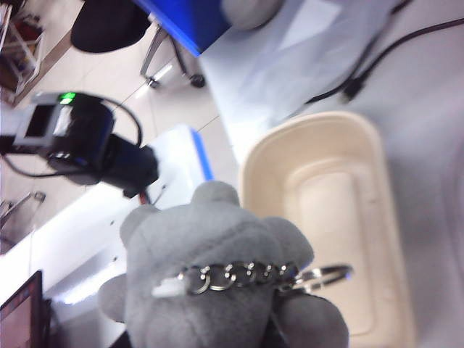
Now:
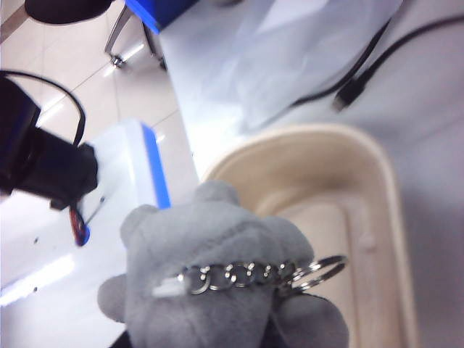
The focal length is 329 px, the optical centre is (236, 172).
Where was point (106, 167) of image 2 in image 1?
[164, 162]
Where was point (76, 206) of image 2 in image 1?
[143, 194]
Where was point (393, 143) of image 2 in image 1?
[385, 124]
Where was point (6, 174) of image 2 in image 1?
[99, 166]
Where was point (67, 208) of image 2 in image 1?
[136, 196]
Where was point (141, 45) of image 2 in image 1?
[173, 66]
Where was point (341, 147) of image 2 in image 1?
[343, 127]
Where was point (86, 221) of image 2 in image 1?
[152, 204]
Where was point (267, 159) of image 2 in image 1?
[290, 141]
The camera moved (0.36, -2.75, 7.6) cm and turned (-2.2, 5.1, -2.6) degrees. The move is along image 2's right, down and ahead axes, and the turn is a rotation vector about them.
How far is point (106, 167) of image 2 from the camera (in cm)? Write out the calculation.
In image 1: (164, 162)
Lens distortion: small
Without the rotation = (164, 162) rotated by (2.2, -5.1, 2.6) degrees = (133, 145)
Parallax in x = 133 - 106 = 27 px
Pixels from centre = 133 - 236 = -103 px
Depth = (focal length * move right - pixels from centre * move ahead) / parallax = (329 * 0.36 - (-103) * 7.6) / 27 = (118.44 - (-782.8)) / 27 = 901.24 / 27 = 33.4 cm
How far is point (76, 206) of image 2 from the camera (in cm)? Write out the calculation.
In image 1: (143, 194)
Lens distortion: small
Without the rotation = (143, 194) rotated by (2.2, -5.1, 2.6) degrees = (110, 177)
Parallax in x = 110 - 76 = 34 px
Pixels from centre = 110 - 236 = -126 px
Depth = (focal length * move right - pixels from centre * move ahead) / parallax = (329 * 0.36 - (-126) * 7.6) / 34 = (118.44 - (-957.6)) / 34 = 1076.04 / 34 = 31.6 cm
